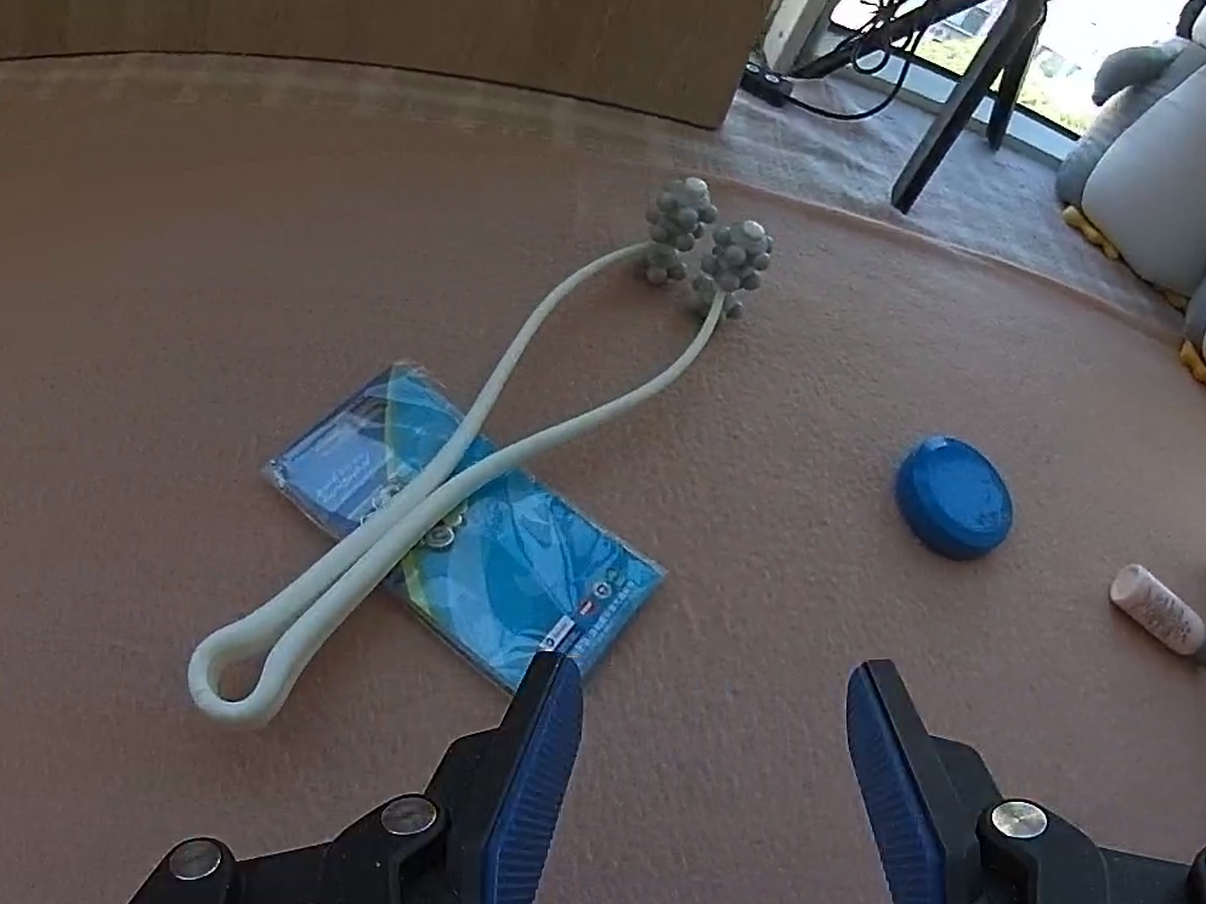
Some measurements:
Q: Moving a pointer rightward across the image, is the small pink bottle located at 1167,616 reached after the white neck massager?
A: Yes.
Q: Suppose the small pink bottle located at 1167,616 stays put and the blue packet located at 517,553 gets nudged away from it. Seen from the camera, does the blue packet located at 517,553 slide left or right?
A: Left.
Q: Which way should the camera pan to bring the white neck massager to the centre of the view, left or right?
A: Left.
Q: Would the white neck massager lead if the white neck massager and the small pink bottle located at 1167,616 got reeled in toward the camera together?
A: Yes.
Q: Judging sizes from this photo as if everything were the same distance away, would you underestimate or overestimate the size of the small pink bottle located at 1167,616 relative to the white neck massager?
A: Underestimate.
